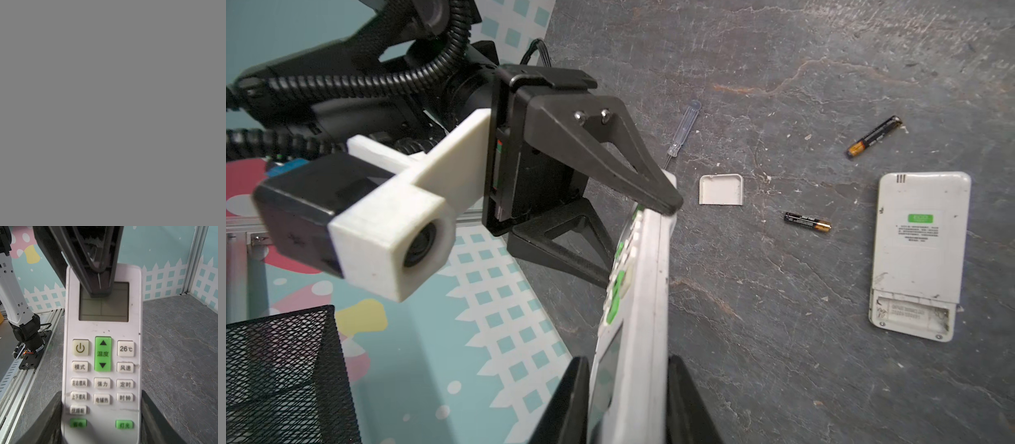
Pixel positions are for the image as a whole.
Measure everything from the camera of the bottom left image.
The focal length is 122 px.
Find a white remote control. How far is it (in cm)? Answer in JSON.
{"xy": [102, 358], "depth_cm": 8.4}
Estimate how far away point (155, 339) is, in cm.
44.5
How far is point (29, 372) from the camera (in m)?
0.43
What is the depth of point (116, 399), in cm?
8.1
